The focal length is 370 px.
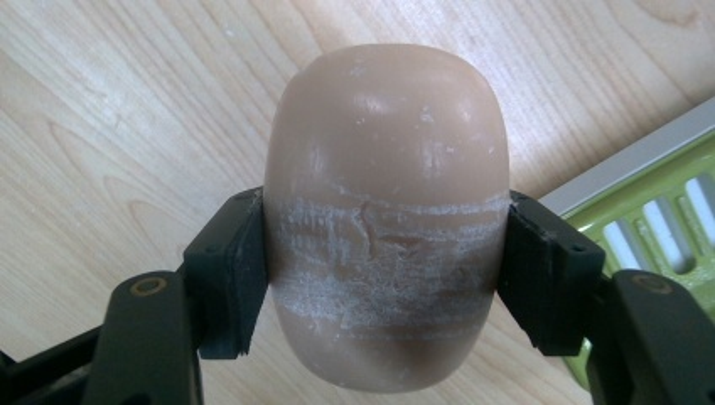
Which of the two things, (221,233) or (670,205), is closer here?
(221,233)

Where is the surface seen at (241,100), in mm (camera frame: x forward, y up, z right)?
(151, 43, -47)

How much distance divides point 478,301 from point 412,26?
0.345 feet

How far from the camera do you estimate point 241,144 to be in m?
0.16

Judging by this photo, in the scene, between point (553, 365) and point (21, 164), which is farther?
point (553, 365)

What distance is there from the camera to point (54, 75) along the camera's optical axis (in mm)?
153

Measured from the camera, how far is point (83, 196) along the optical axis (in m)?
0.17

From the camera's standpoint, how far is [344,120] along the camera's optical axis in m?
0.07

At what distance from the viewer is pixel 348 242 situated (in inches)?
2.99

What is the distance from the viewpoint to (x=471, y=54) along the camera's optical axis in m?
0.14

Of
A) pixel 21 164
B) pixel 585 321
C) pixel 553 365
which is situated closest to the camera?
pixel 585 321

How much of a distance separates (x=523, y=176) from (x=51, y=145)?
0.21 m

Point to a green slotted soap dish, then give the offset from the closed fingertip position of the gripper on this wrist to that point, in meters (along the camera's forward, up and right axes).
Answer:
(666,228), offset (0.044, -0.003, 0.125)

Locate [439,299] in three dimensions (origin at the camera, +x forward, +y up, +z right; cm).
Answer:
(8.1, -2.1, 1.8)

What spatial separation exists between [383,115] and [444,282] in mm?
38

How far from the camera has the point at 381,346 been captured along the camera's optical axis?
8.4 centimetres

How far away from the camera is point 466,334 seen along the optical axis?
0.09 m

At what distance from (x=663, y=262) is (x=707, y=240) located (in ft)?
0.06
